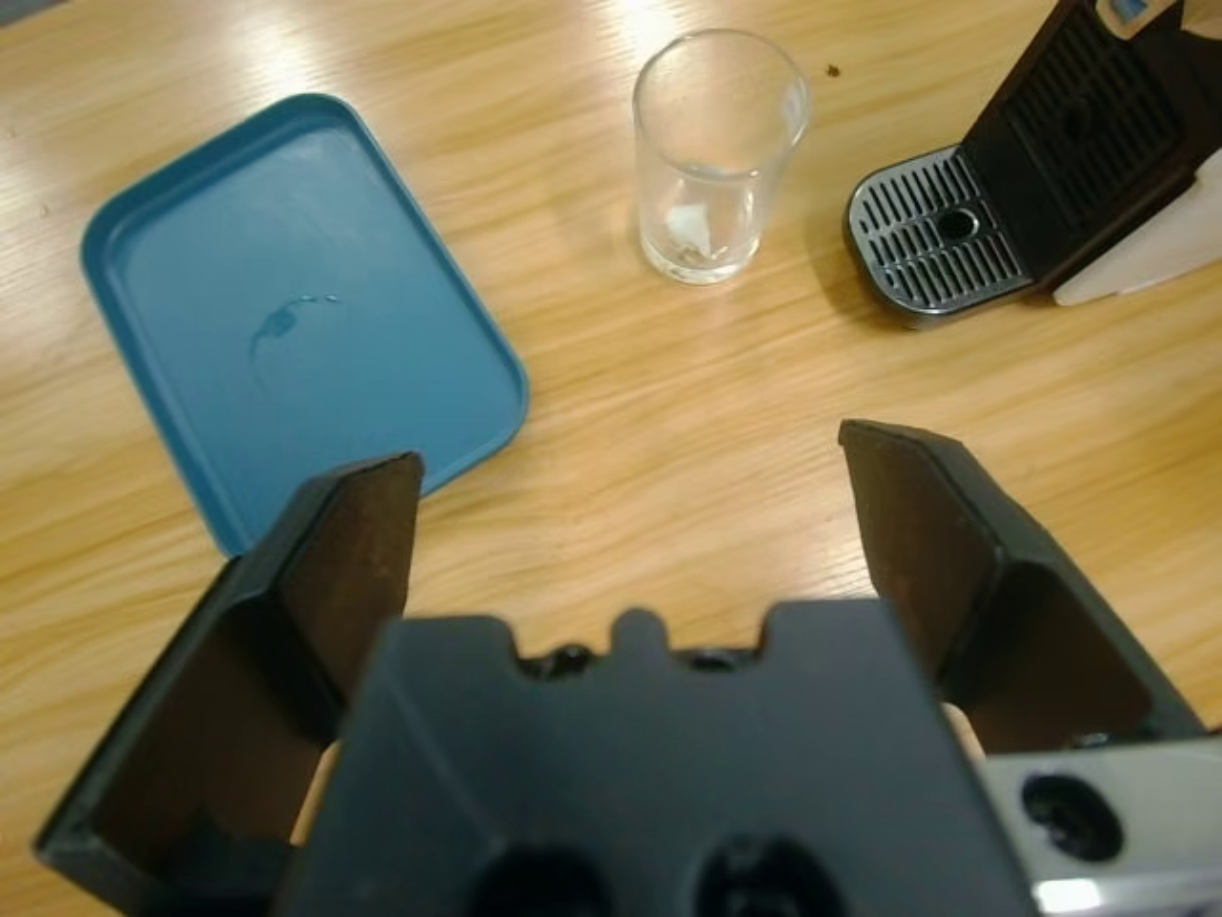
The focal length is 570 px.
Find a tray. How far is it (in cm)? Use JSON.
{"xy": [289, 335], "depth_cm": 29.9}
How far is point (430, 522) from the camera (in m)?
0.28
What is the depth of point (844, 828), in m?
0.04
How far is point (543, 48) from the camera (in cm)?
33.1
